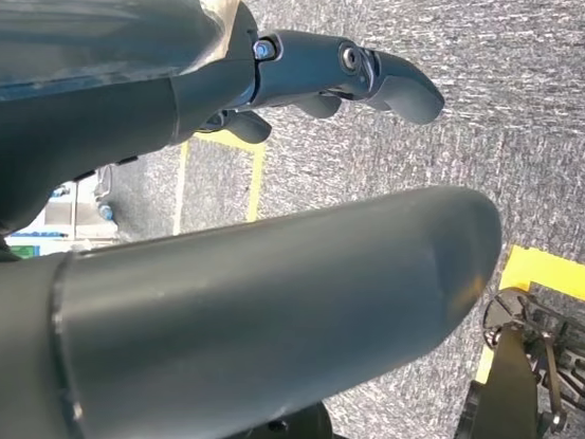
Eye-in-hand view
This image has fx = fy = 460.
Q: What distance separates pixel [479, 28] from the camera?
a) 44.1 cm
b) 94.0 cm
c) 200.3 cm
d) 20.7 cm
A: a
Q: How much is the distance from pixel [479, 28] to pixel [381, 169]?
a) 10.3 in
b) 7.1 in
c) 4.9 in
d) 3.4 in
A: b
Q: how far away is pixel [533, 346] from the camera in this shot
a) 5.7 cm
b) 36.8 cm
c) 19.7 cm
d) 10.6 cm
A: b
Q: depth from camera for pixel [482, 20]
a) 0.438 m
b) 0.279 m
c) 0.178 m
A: a
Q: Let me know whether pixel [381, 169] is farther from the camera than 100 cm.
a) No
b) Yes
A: a
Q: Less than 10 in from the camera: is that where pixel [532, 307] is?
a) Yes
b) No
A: b
